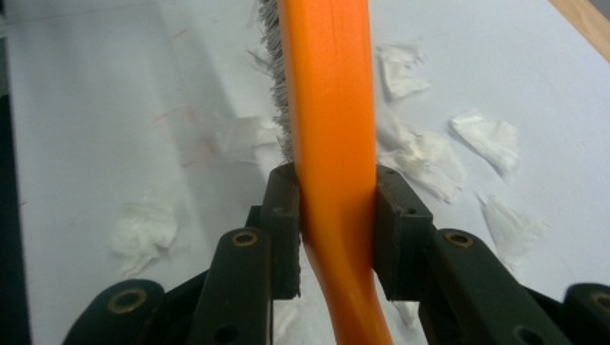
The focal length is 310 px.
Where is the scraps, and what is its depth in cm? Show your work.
Location: (484, 137)
Endpoints: (465, 114), (517, 159)
Span in pixels = √((517 − 465)² + (159 − 114)²) = 69 px
Physical span ≈ 5.2 cm
Distance = focal length × physical span ÷ span in pixels = 310 × 5.2 ÷ 69 = 23.4 cm
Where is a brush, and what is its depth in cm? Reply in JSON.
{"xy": [331, 121], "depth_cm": 8.4}
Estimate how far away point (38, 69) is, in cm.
21.7
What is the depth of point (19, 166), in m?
0.189
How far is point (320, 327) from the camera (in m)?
0.174
